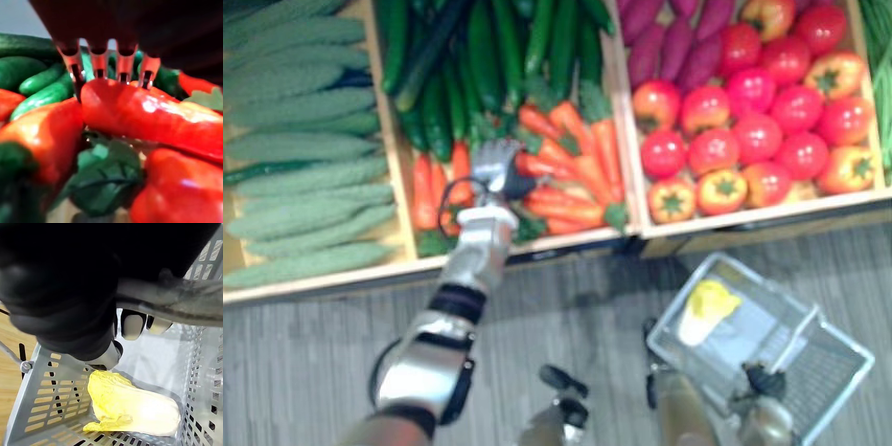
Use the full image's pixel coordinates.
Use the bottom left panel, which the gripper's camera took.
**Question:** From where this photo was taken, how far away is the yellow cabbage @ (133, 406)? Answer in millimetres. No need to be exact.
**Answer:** 302 mm

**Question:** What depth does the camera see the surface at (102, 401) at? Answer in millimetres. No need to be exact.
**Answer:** 321 mm

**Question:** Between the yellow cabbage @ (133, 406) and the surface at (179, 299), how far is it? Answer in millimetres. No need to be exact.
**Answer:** 292 mm

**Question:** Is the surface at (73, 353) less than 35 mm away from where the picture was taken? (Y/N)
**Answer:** N

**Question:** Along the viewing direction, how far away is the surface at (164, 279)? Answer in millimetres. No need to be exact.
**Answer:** 68 mm

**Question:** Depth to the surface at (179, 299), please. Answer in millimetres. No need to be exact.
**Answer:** 68 mm

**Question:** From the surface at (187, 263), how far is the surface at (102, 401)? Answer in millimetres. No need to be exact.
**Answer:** 321 mm

